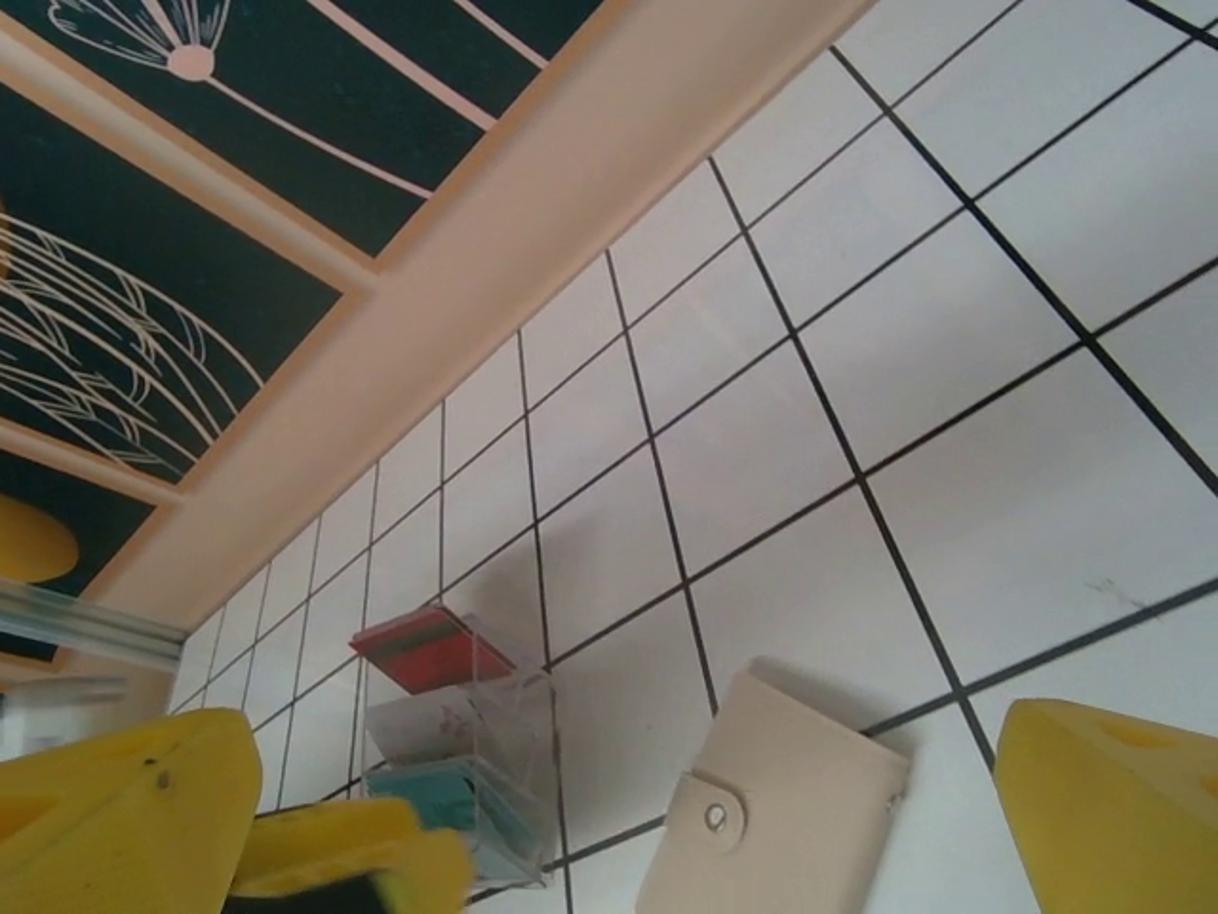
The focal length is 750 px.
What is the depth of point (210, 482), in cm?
75.1
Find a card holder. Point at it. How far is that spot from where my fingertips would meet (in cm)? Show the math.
Where the fingertips would meet: pixel (625, 742), depth ~ 9.3 cm
Card holder: pixel (779, 825), depth ~ 28.1 cm
Ahead = object depth - fingertip depth = 28.1 - 9.3 = 18.8 cm
Right of the fingertips ~ 6.2 cm
Down from the fingertips ~ 10.1 cm
Straight-line distance = sqrt(ahead**2 + right**2 + down**2) = sqrt(18.8**2 + 6.2**2 + 10.1**2) = 22.2 cm
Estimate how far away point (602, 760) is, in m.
0.36
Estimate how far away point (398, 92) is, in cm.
50.1
